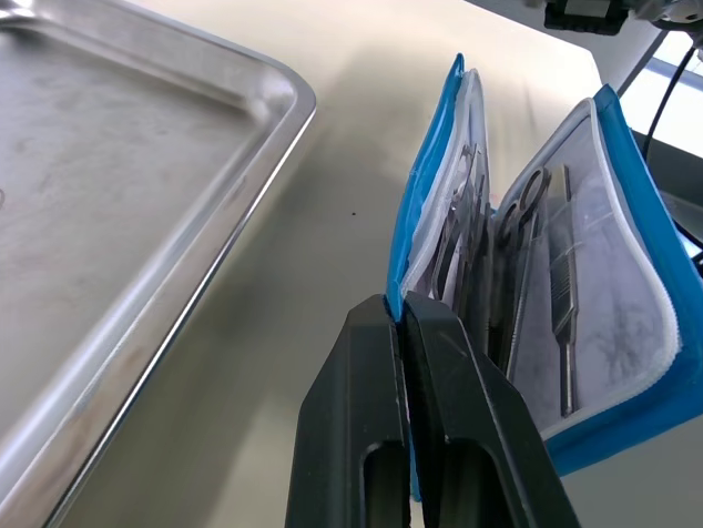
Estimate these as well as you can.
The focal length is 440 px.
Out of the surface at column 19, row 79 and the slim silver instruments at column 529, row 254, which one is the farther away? The surface at column 19, row 79
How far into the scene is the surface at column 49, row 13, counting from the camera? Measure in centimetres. 26.3 centimetres
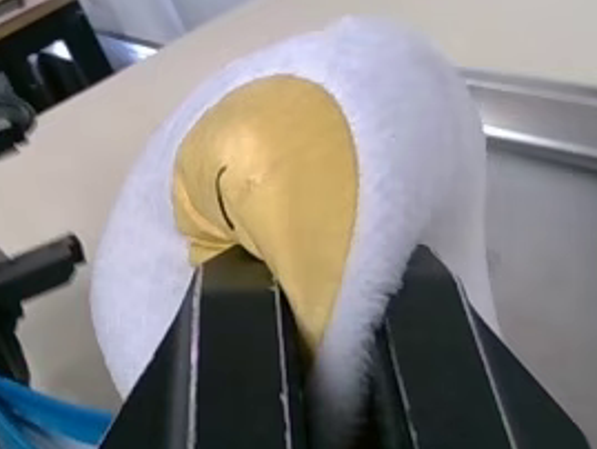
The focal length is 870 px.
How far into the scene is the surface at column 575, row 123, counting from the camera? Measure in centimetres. 44.8 centimetres
